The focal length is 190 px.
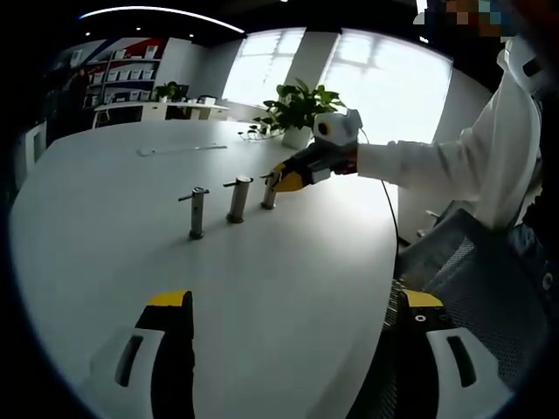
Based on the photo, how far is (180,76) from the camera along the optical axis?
326.6 cm

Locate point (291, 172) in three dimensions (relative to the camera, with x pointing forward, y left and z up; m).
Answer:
(0.302, 0.000, 0.068)

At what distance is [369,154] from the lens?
30.8cm

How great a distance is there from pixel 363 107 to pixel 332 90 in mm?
544

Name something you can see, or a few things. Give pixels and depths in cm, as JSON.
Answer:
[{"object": "potted plant", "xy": [295, 109], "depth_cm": 76.7}]

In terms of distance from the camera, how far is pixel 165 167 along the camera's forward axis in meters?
0.327

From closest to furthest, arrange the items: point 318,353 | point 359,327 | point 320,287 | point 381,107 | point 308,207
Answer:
point 318,353 → point 359,327 → point 320,287 → point 308,207 → point 381,107

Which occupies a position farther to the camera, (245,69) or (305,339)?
(245,69)

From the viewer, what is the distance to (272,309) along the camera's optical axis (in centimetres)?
16.3

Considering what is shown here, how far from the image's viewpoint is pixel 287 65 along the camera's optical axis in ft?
8.164

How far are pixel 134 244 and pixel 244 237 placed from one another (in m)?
0.146

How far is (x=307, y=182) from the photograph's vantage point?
0.993ft

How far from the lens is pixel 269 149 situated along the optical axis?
0.706m

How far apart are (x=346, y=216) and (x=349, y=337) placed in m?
0.280

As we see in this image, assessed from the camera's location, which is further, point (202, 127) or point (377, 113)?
point (377, 113)

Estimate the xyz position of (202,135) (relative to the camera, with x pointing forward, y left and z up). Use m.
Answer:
(0.617, 0.346, 0.302)

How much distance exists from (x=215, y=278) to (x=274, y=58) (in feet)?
12.546

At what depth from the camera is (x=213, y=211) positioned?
261mm
